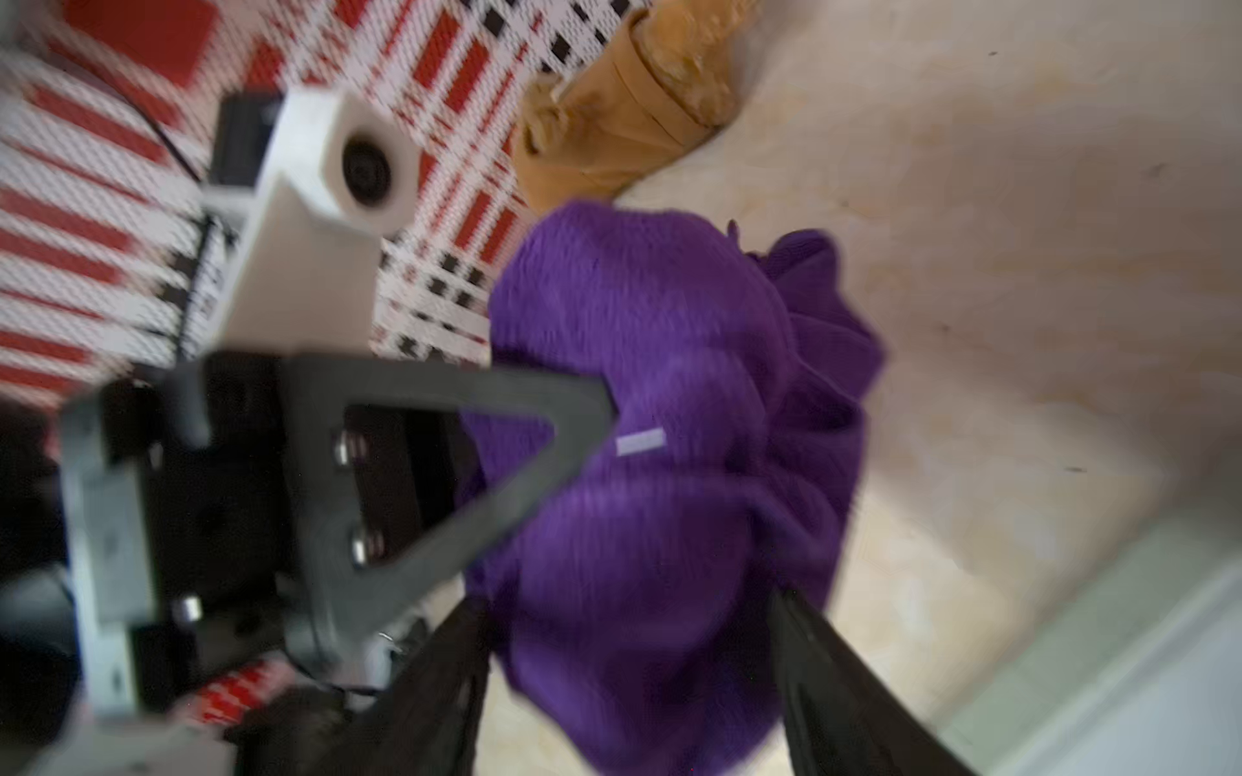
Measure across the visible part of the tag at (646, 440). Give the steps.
Physical size ≈ 1.1 cm
Edges: (615, 447), (665, 436)
Apparent size = √((665 - 615)² + (447 - 436)²) = 51 px
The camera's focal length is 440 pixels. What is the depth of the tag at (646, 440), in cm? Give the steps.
Depth = focal length · physical size / apparent size = 440 · 1.1 / 51 = 9.5 cm
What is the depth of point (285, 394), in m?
0.104
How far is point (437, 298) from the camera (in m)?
0.547
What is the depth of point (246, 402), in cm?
9.7
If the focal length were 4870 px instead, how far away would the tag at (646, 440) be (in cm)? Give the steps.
Depth = focal length · physical size / apparent size = 4870 · 1.1 / 51 = 105.0 cm
